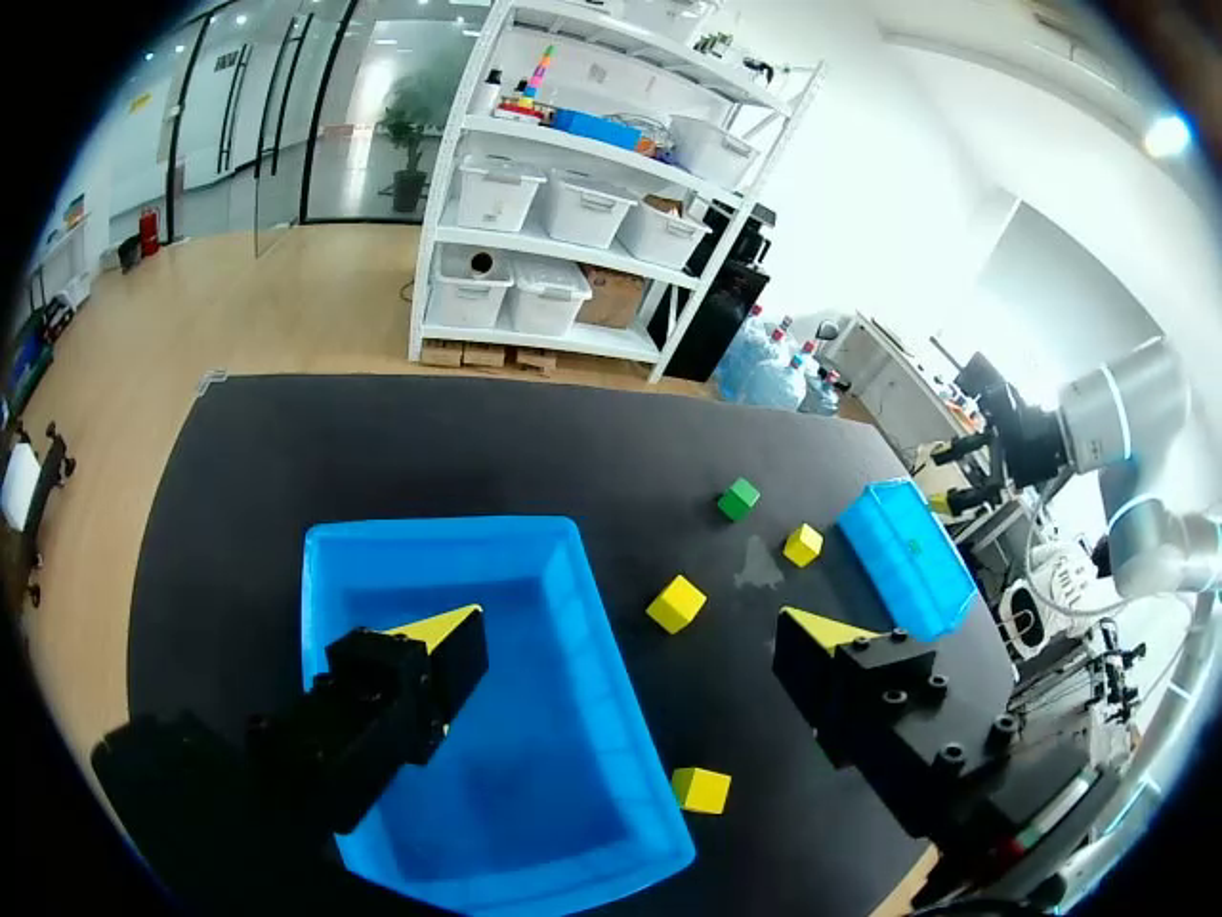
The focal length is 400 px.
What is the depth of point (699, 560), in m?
0.36
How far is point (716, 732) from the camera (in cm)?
25.5
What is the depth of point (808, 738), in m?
0.27
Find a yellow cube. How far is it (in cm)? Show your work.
Pixel: (680, 600)
Opposite edges: (660, 623), (694, 587)
Apparent size = √((694 − 660)² + (623 − 587)²) = 50 px
Actual size ≈ 3.9 cm
Depth = focal length × actual size / apparent size = 400 × 3.9 / 50 = 31.2 cm
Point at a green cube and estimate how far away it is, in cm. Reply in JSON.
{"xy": [739, 497], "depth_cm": 40.5}
